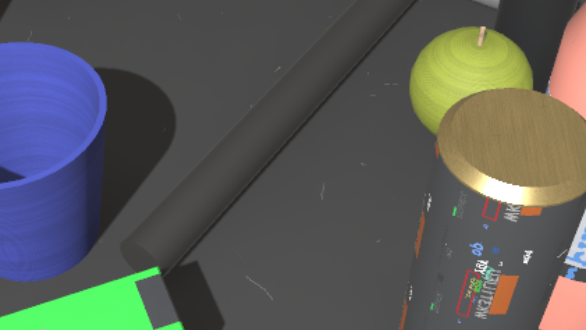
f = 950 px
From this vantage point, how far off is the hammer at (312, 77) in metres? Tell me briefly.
About 0.495 m.
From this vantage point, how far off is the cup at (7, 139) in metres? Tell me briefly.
About 0.449 m.
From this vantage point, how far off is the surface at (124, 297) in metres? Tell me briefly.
About 0.373 m.
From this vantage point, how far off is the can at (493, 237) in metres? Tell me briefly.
About 0.316 m.
